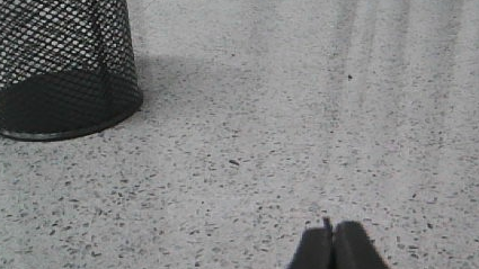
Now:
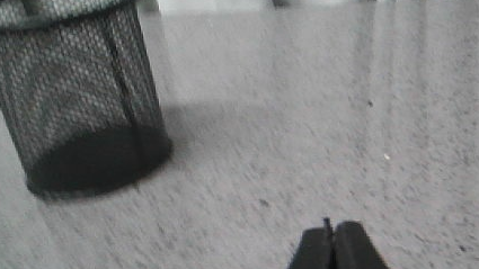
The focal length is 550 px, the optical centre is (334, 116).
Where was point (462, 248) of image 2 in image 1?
[430, 225]
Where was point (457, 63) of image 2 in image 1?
[439, 47]
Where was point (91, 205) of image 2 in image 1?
[52, 147]
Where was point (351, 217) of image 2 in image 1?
[321, 185]
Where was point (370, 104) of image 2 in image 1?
[349, 77]
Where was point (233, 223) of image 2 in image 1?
[200, 180]
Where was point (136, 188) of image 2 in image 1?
[101, 135]
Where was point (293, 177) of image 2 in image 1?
[265, 140]
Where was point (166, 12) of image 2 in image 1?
out of view
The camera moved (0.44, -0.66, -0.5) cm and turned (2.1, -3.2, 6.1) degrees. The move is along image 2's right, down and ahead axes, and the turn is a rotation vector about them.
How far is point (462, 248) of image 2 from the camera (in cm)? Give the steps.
In image 1: (430, 225)
Lens distortion: small
With the camera's turn undone = (430, 225) rotated by (-2.1, 3.2, -6.1) degrees = (475, 235)
Shift in x = 475 - 462 = 13 px
Pixels from centre = 475 - 334 = 141 px
Depth = (focal length · move right - pixels from centre · move ahead) / shift = (550 · 0.44 - 141 · (-0.5)) / 13 = (242 - (-70.5)) / 13 = 312.5 / 13 = 24.0 cm
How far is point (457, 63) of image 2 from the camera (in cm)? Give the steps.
In image 1: (439, 47)
Lens distortion: small
With the camera's turn undone = (439, 47) rotated by (-2.1, 3.2, -6.1) degrees = (464, 54)
Shift in y = 54 - 63 = -9 px, too small to triangulate
Depth by eye ≈ 42.0 cm
